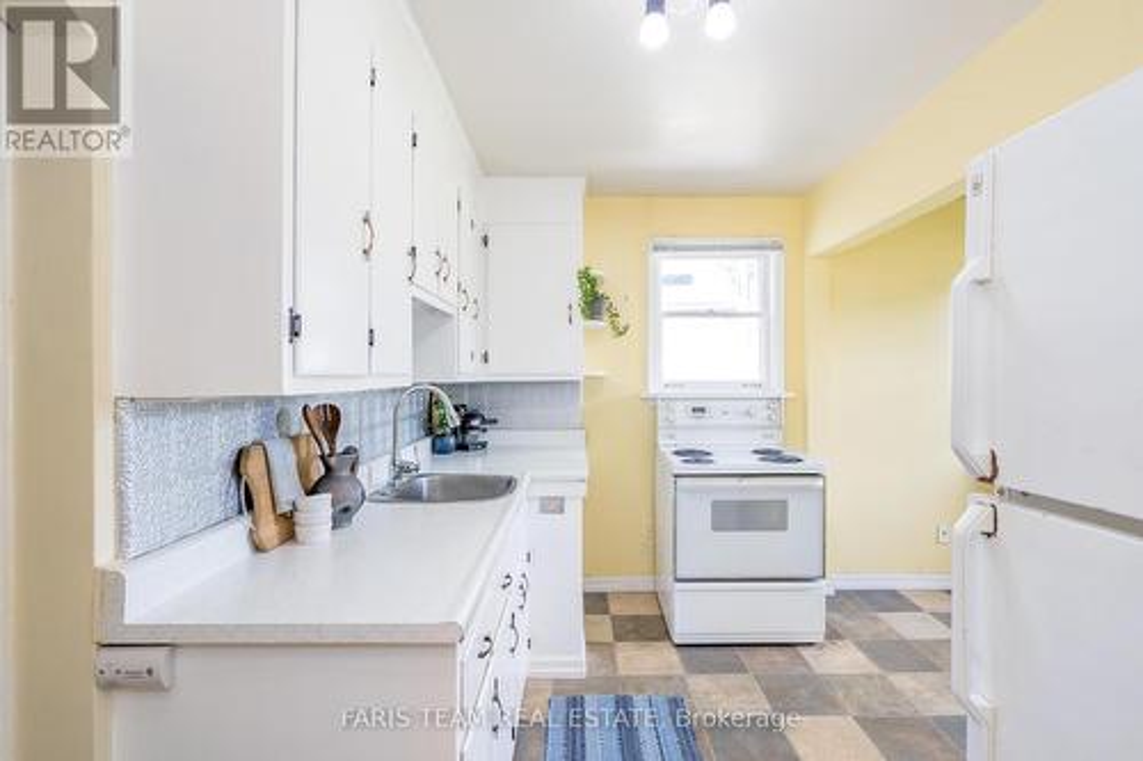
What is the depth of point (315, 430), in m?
1.697
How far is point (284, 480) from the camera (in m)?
1.504
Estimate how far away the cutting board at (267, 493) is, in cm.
143.2
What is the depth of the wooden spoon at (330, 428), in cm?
174.6
